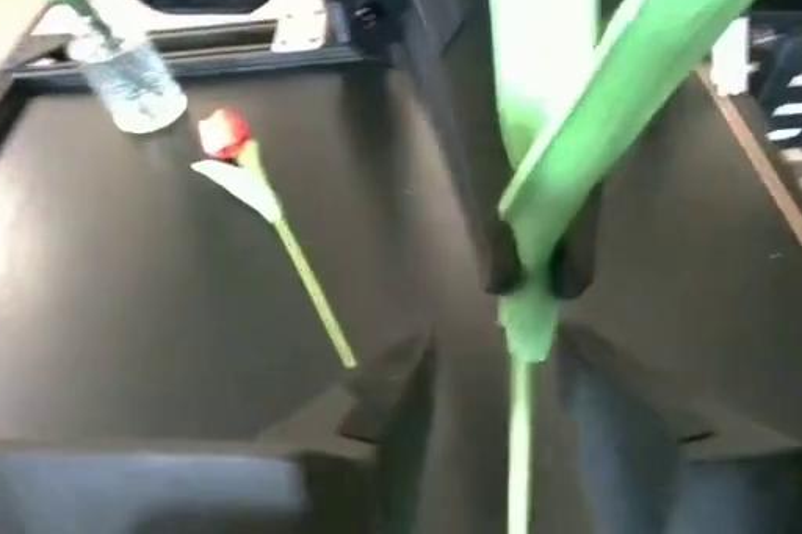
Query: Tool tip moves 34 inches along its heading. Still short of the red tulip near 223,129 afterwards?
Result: No.
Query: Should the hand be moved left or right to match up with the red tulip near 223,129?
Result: In this image, the red tulip near 223,129 sits on the gripper's left.
